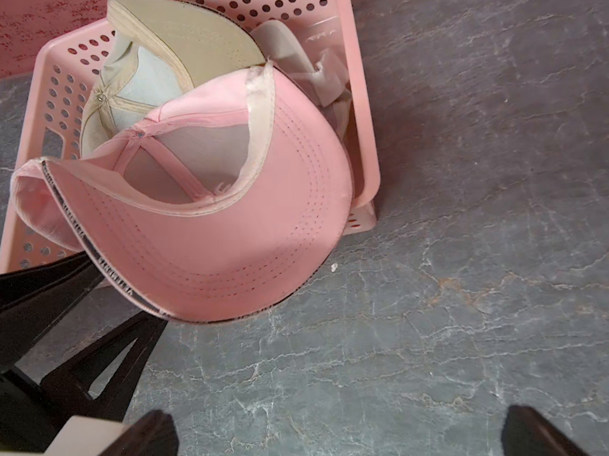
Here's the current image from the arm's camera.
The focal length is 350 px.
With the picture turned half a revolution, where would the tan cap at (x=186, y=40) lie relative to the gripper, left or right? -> right
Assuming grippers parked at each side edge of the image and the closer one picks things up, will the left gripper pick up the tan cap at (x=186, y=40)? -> yes
